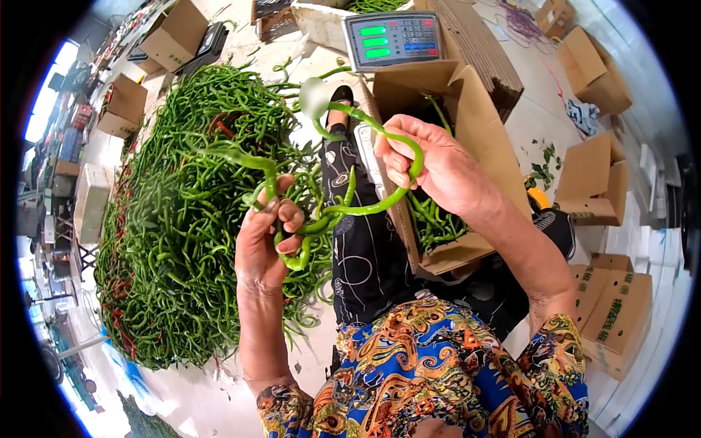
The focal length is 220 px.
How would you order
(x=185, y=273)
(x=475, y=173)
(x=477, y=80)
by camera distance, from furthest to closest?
(x=185, y=273)
(x=477, y=80)
(x=475, y=173)

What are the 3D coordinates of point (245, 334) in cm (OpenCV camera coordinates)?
(-16.2, 16.5, 26.7)

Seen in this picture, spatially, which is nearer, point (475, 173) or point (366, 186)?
point (475, 173)

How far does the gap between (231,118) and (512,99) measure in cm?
85.7

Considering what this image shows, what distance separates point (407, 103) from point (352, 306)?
46.6cm

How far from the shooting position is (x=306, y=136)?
74.1 centimetres

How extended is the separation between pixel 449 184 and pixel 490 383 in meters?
0.24

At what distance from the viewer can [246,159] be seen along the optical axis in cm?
19.6

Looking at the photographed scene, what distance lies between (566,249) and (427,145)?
14.19 inches

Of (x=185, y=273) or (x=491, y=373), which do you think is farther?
(x=185, y=273)

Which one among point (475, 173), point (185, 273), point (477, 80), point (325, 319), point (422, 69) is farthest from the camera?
point (325, 319)

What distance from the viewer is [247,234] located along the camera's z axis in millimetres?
229

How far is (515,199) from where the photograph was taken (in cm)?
32.4

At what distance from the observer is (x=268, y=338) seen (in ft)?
0.89

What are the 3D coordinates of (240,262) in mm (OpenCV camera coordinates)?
(-136, 48, 232)

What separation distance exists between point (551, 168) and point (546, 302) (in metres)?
0.83

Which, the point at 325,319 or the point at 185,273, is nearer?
the point at 185,273

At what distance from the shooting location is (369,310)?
1.358ft

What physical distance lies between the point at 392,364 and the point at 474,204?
231mm

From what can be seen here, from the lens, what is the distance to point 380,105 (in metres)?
0.47

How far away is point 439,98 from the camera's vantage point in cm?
46.4

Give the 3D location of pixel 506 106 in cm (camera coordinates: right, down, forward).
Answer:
(37.2, -28.6, 41.1)

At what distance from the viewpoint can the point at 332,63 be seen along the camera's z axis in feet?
2.39
